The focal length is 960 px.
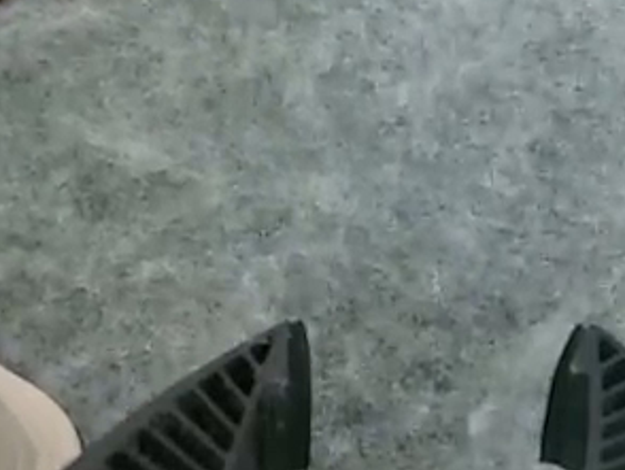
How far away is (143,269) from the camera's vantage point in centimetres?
18.0

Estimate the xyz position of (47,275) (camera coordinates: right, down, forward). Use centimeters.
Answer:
(-4.8, 0.7, 17.8)

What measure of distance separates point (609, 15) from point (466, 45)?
0.033 meters

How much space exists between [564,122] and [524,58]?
0.016 m

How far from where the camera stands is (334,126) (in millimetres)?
190

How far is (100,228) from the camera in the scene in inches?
7.13

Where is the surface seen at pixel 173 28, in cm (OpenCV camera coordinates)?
(-2.8, -4.2, 19.4)

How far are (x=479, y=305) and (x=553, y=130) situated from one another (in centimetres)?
4.0

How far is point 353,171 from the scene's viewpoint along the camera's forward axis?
18.8 cm

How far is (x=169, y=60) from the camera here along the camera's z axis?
192mm

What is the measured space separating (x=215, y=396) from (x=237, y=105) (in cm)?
8.3

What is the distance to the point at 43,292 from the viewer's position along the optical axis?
177mm

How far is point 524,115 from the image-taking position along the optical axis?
0.194 m

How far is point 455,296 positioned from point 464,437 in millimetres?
26

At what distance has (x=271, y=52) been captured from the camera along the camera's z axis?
19.4 cm

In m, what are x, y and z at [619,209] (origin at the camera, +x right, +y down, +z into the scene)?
(0.061, -0.005, 0.190)

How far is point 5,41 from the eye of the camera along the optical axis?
19.0 centimetres

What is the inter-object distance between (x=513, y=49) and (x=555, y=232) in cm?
4.0
